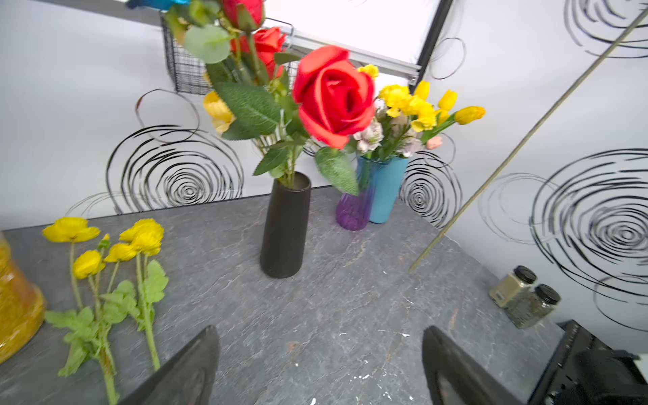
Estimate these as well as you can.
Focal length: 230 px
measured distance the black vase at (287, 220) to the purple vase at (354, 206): 28.7 centimetres.
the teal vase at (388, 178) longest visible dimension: 21.0 centimetres.
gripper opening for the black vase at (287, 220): 8.0 centimetres.
